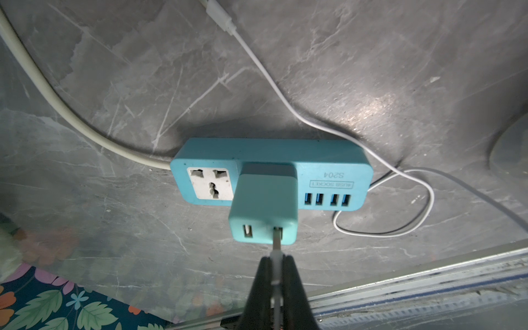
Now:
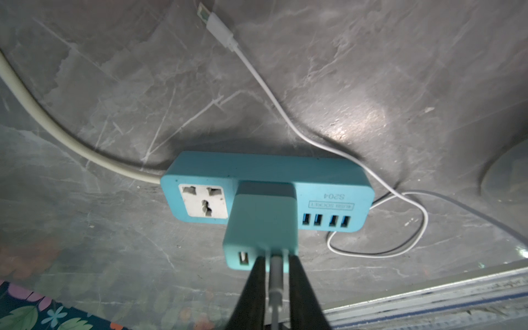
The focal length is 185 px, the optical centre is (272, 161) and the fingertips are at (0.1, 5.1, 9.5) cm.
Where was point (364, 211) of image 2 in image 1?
[363, 189]
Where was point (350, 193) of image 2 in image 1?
[349, 172]
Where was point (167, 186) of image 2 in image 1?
[176, 170]
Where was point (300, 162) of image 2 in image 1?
[300, 144]
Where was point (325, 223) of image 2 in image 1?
[326, 202]
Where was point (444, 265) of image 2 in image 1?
[452, 244]
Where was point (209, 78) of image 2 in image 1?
[214, 56]
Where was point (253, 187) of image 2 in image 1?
[256, 168]
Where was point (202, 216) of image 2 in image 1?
[210, 198]
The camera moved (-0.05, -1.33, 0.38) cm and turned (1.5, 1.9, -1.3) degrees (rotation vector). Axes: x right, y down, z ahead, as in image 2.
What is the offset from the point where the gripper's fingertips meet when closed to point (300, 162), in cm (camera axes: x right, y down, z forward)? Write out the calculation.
Same point in image 1: (300, 144)
Lens distortion: small, but non-square pixels can throw off triangulation
Depth by eye ≈ 14.7 cm
Right of the camera = (x − centre x) × depth ÷ focal length = (300 − 272) × 14.7 ÷ 185 = 2.2 cm
Down from the camera = (y − centre y) × depth ÷ focal length = (162 − 161) × 14.7 ÷ 185 = 0.1 cm
From the fingertips = (right, down, depth) − fingertips = (2.2, 0.1, 14.7) − (0.1, 5.1, 9.5) = (2.1, -5.0, 5.2) cm
Would the fingertips close on that exact spot? no
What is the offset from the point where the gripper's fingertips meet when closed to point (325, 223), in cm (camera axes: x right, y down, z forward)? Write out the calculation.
Same point in image 1: (326, 202)
Lens distortion: small, but non-square pixels can throw off triangulation
Depth by eye ≈ 14.7 cm
Right of the camera ≈ 4.2 cm
Down from the camera ≈ 4.6 cm
From the fingertips = (right, down, depth) − fingertips = (4.2, 4.6, 14.7) − (0.1, 5.1, 9.5) = (4.1, -0.5, 5.2) cm
Would the fingertips close on that exact spot? no
